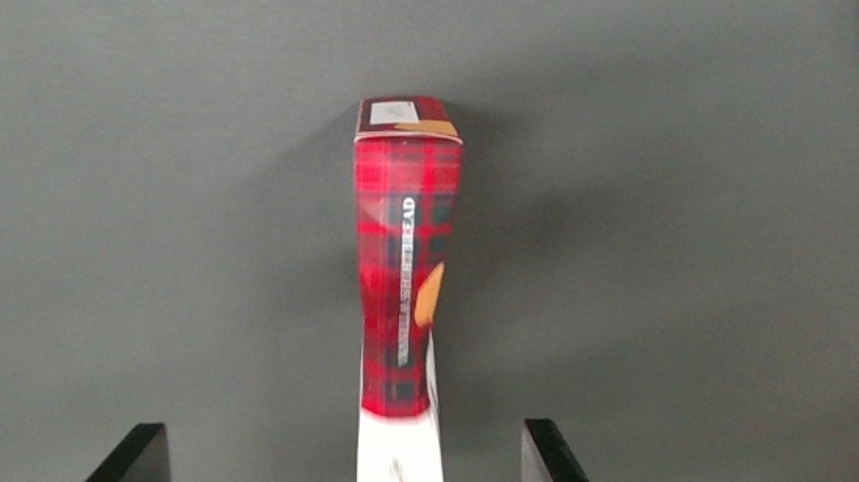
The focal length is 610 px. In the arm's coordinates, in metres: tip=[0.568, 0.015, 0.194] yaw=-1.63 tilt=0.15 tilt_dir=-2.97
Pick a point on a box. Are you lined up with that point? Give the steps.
Box: at (406, 301)
Where the gripper would land: (350, 223)
Error right in the image: about 0.023 m
Error up in the image: about 0.000 m
Image right, in the arm's axes = (cos(yaw), sin(yaw)) = (cos(-1.63), sin(-1.63)) = (-0.059, -0.998)
Image up, in the arm's axes = (-sin(yaw), cos(yaw)) = (0.998, -0.059)
Move = error right * image right + error up * image up = 0.023 * (-0.059, -0.998) + 0.000 * (0.998, -0.059) = (-0.001, -0.023) m
Goal = tip + move = (0.568, 0.015) + (-0.001, -0.023) = (0.567, -0.008) m
Distance to move = sqrt((-0.001)^2 + (-0.023)^2) = 0.023 m
Lined up (within 0.02 m)? 0.023 >= 0.02, so no
